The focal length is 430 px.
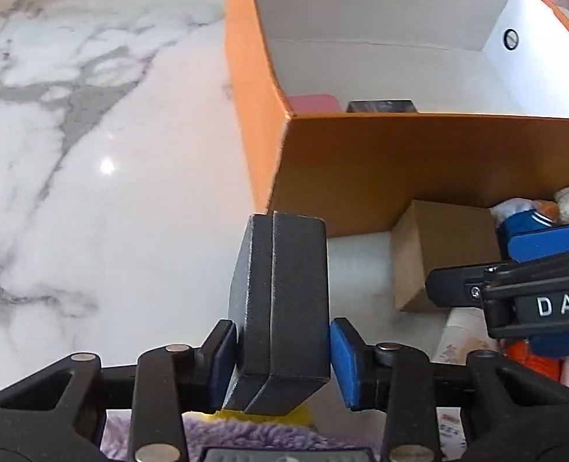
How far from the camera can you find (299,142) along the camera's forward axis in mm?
192

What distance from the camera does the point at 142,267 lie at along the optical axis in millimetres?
259

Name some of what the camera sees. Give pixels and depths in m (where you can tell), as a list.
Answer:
- marble table (23, 140): 0.294 m
- dark grey box (278, 308): 0.150 m
- purple fleecy cloth (191, 435)

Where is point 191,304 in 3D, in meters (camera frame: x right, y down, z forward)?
(-0.056, 0.044, 0.252)

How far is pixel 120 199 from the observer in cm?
28.0

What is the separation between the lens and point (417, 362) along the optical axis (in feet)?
0.311

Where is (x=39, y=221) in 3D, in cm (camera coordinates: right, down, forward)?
(-16.8, -0.6, 26.3)

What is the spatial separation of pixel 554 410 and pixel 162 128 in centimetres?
31.0

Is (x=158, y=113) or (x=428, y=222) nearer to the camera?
(x=428, y=222)

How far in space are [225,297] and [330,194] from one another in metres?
0.088

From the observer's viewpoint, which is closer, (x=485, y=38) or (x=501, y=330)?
(x=501, y=330)

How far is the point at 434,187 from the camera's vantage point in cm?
25.1

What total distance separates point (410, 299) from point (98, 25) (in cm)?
38.2

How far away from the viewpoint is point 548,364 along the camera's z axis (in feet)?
0.710

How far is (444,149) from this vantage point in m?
0.217

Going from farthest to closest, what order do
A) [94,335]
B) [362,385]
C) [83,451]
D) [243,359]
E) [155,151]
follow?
[155,151] → [94,335] → [243,359] → [362,385] → [83,451]

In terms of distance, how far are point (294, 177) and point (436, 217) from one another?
9.8 centimetres

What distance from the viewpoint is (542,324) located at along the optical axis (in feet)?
0.417
